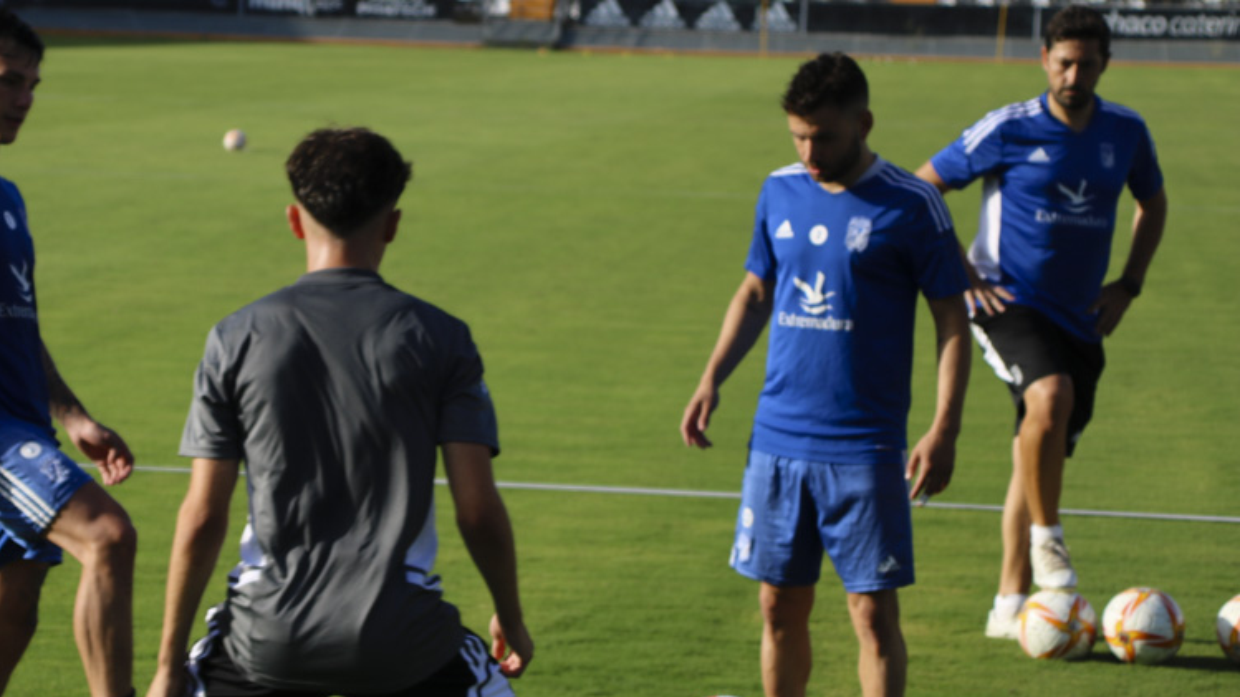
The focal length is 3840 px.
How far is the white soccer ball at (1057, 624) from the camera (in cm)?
1574.2
